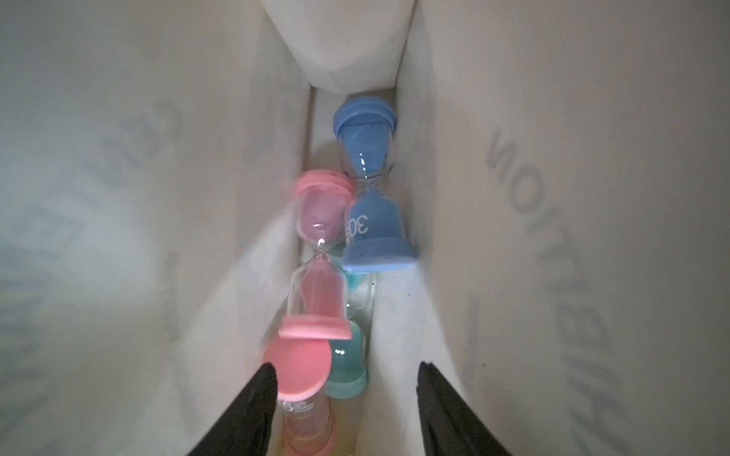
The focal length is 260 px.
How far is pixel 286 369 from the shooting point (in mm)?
147

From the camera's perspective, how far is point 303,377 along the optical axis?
14.6 cm

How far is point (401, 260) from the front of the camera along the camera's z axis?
139 millimetres

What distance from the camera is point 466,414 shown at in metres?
0.07

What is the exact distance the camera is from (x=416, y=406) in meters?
0.14

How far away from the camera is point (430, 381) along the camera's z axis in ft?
0.27

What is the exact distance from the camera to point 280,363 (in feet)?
0.49

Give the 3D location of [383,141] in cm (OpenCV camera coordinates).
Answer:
(1.8, -5.4, 17.1)

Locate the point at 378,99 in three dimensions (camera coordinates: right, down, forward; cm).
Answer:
(1.4, -7.8, 16.5)

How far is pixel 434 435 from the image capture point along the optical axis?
81 millimetres

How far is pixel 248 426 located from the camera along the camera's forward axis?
0.225ft

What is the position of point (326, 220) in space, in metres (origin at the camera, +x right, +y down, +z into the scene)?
(-0.021, -0.006, 0.183)
